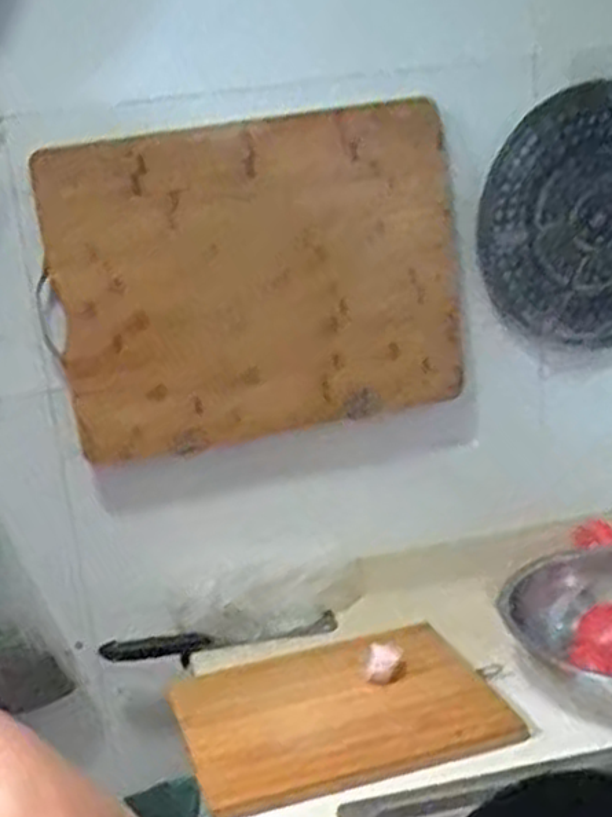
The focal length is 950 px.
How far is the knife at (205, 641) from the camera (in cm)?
114.1
